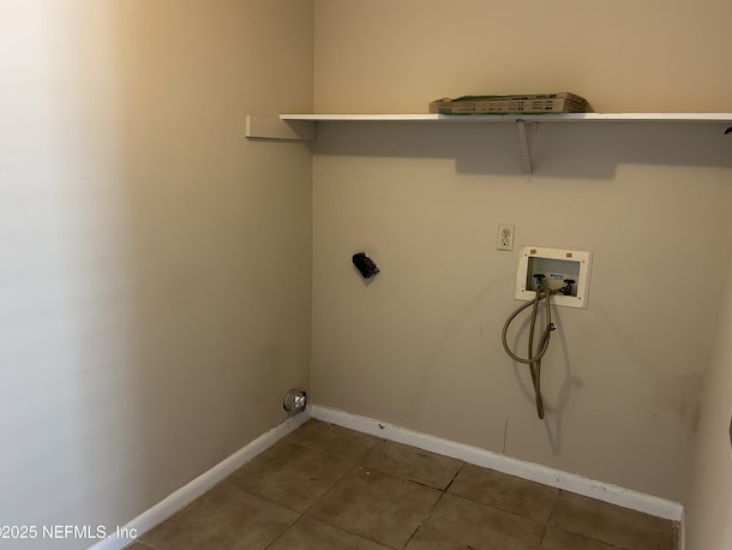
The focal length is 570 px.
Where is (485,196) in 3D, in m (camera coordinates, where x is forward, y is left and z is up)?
(2.35, -0.49, 0.32)

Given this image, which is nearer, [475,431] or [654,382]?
[654,382]

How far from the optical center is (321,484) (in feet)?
7.91

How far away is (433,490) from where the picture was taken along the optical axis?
2390 millimetres

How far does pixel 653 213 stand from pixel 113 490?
83.6 inches

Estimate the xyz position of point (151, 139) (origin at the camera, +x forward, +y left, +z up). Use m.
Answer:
(1.88, 0.70, 0.44)

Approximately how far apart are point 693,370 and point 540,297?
60 cm

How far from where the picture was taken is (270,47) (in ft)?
7.67

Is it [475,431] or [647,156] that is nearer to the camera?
[647,156]

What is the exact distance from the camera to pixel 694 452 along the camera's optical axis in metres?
2.12

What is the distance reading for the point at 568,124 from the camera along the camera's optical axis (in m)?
2.15

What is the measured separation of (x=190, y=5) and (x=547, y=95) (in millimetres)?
1241

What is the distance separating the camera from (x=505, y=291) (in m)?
2.38

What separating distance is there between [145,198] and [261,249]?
0.63 m

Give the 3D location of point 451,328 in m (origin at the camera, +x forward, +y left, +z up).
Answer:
(2.52, -0.38, -0.23)

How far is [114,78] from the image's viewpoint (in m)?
1.74

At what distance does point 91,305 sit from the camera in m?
1.77

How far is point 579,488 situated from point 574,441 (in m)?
0.20

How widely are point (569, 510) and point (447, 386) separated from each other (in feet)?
2.28

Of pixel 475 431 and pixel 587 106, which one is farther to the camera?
pixel 475 431

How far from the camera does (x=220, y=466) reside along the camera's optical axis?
2.40 m
